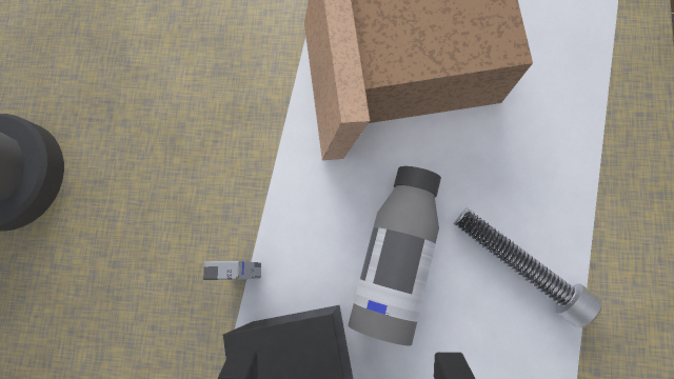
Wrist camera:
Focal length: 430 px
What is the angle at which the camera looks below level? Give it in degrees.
approx. 78 deg
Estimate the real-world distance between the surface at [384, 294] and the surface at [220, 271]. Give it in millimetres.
approx. 101mm
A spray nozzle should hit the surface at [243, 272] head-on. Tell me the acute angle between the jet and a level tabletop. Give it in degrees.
approx. 1 deg
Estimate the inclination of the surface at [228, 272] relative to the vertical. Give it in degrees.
approx. 90 deg
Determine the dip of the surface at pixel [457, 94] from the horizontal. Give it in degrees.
approx. 90 deg
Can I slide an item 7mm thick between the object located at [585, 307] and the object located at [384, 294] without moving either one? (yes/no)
yes
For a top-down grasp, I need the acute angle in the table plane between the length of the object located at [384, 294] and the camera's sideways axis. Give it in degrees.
approx. 75 deg
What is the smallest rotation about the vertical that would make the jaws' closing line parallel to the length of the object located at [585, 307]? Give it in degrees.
approx. 39 deg
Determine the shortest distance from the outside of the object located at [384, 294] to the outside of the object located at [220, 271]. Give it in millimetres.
approx. 69mm
